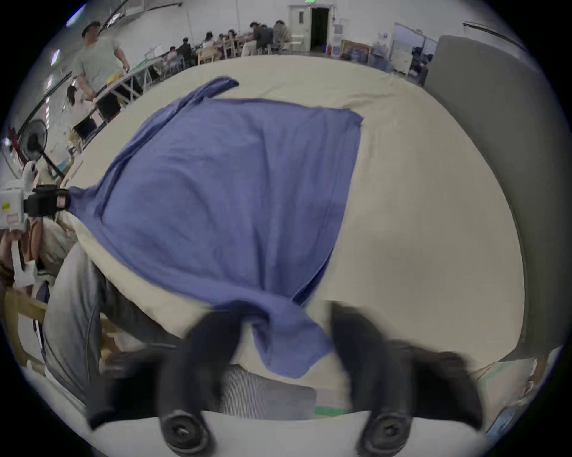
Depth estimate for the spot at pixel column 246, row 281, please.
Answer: ~6.1 inches
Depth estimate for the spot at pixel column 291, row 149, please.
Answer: ~8.5 inches
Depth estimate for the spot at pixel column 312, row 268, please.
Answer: ~6.3 inches
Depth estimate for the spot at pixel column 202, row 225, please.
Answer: ~7.2 inches
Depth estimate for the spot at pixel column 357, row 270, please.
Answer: ~6.1 inches
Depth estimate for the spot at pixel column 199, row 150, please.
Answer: ~8.8 inches
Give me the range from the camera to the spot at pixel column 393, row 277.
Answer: ~5.9 inches
